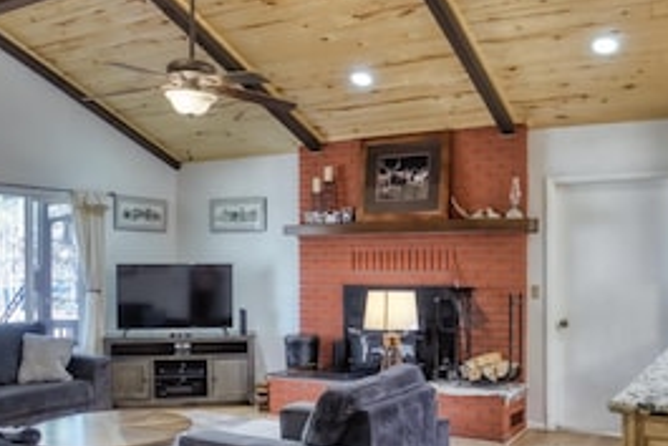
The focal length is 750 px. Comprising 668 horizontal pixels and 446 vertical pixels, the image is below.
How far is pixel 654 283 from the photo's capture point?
19.2ft

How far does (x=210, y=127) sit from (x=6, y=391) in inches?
127

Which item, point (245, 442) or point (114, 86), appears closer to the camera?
point (245, 442)

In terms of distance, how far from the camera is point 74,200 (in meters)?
7.32

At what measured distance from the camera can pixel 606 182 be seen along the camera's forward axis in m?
6.11

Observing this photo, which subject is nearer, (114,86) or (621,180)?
(621,180)

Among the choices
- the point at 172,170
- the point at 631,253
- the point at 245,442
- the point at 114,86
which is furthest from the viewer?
the point at 172,170

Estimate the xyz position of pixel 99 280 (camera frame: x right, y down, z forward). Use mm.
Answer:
(-2286, 589, 7425)

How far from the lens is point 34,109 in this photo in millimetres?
7056

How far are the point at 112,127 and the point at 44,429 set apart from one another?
4012 millimetres

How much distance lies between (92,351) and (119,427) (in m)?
2.88

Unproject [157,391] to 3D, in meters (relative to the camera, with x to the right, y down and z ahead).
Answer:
(-1.71, 1.66, 7.25)

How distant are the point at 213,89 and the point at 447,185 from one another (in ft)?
9.88

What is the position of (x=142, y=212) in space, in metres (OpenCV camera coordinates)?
(-2.03, -0.08, 8.10)

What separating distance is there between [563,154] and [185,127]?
3745 millimetres

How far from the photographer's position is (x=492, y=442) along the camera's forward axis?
5732mm

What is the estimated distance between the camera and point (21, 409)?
562 cm

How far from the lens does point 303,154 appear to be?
25.1 ft

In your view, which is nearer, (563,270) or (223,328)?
(563,270)

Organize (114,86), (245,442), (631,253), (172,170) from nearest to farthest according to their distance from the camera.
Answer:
(245,442) < (631,253) < (114,86) < (172,170)

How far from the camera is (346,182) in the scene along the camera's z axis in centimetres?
738

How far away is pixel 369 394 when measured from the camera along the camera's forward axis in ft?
10.7

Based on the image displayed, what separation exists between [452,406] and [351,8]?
125 inches
